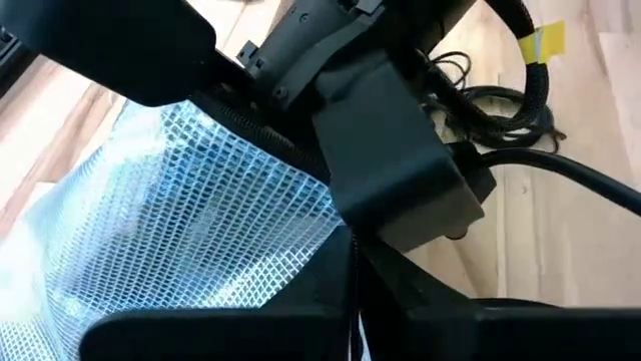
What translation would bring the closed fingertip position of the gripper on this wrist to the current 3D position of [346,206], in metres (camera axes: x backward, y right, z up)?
(0.009, -0.003, 0.012)

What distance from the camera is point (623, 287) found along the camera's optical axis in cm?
20.1

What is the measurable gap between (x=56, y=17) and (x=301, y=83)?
0.07 meters

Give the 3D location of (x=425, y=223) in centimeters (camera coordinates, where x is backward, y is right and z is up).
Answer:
(-10.6, 3.3, -1.3)

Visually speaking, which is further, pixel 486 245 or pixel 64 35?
pixel 486 245

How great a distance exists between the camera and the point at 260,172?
0.398 feet

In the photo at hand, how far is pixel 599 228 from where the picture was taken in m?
0.22

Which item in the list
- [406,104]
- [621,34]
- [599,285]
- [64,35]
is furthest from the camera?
[621,34]

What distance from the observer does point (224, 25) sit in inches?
15.10

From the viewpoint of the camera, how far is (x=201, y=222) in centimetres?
13.3

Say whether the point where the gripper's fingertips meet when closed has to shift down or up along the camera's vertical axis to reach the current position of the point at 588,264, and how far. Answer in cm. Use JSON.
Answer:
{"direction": "down", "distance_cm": 3.4}

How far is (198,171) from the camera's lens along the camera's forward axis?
122mm

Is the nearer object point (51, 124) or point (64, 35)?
point (64, 35)

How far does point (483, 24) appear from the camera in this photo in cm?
32.9

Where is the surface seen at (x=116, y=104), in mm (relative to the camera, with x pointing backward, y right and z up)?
(-341, -219, 83)

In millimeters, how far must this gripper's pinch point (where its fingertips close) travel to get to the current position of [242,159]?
49

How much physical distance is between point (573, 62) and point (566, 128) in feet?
0.26

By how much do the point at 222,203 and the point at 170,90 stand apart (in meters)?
0.05

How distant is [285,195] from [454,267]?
0.491 feet

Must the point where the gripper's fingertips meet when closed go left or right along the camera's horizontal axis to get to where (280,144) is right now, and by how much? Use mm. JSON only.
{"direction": "left", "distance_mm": 26}

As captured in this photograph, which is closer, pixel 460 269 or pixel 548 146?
pixel 460 269

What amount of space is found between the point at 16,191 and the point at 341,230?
355 millimetres

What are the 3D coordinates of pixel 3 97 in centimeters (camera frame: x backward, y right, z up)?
(-37.0, -36.8, 9.9)

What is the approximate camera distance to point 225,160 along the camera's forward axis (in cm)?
11.9

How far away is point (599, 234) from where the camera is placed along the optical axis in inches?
8.57

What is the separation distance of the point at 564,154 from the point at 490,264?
0.11m

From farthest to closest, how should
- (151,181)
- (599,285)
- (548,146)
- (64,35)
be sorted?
(548,146), (599,285), (151,181), (64,35)
